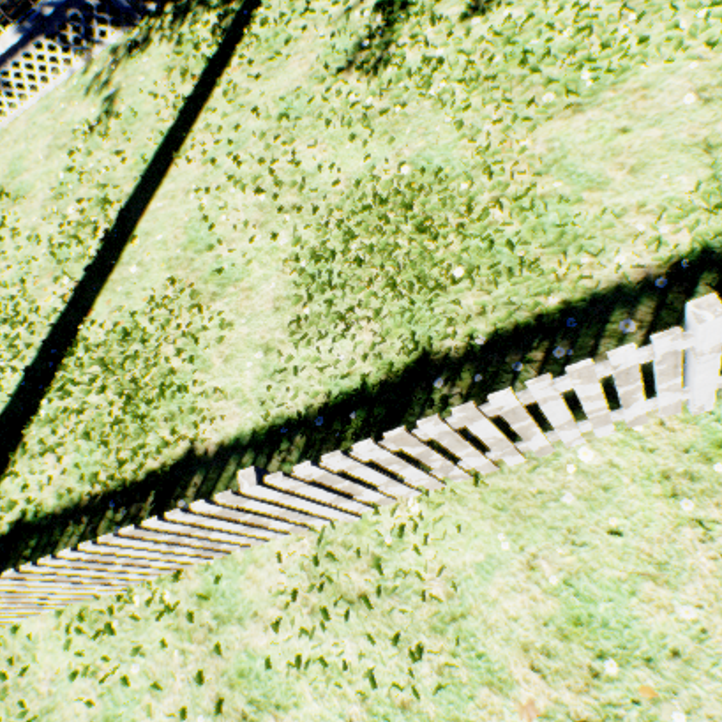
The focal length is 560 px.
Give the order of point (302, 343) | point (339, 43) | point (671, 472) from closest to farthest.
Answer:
point (671, 472), point (302, 343), point (339, 43)

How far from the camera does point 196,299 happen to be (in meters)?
6.23

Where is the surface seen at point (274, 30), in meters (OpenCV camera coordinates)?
(-1.19, -4.51, 7.63)

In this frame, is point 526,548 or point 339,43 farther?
point 339,43

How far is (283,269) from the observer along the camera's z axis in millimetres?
5851

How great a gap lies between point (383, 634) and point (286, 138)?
5.36 m

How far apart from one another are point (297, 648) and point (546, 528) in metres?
2.07

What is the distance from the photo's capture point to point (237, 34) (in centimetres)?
792

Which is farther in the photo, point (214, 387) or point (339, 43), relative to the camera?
point (339, 43)

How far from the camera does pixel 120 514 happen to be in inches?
221

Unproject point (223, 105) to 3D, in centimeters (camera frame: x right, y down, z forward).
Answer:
(-187, -346, 754)

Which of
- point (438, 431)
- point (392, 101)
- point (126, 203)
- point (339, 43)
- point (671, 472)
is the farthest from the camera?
point (126, 203)

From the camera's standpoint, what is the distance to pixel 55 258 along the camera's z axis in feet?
26.4

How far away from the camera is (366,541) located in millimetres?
4343

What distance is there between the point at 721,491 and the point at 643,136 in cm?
278

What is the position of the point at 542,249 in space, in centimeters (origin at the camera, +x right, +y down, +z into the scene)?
(145, -89, 458)

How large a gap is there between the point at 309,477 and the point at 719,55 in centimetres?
453

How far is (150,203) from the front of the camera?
7461 millimetres

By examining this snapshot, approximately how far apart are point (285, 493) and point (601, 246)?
118 inches

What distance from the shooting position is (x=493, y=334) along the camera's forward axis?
14.8 feet

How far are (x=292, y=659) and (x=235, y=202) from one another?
4.86 meters

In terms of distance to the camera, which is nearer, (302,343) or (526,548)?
(526,548)

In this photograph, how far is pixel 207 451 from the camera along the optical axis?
539 centimetres
